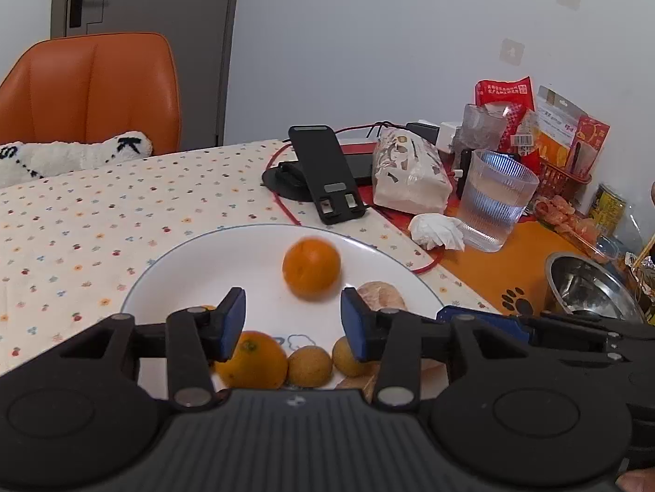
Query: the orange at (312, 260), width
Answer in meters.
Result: roughly 0.043 m
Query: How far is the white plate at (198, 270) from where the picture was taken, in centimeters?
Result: Around 23.4 cm.
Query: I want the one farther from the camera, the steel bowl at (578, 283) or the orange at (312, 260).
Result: The steel bowl, I'd say.
